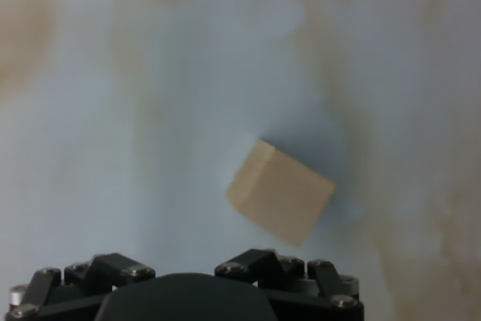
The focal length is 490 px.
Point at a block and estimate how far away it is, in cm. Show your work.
Pixel: (279, 194)
Opposite edges: (238, 170), (318, 217)
Span in pixels = sqrt((318 - 238)**2 + (217 - 170)**2) = 93 px
Actual span ~ 7.6 cm
Distance = focal length * actual span / span in pixels = 490 * 7.6 / 93 = 40.0 cm
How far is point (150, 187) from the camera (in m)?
0.425
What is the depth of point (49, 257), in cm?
42.1
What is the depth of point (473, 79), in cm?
44.5
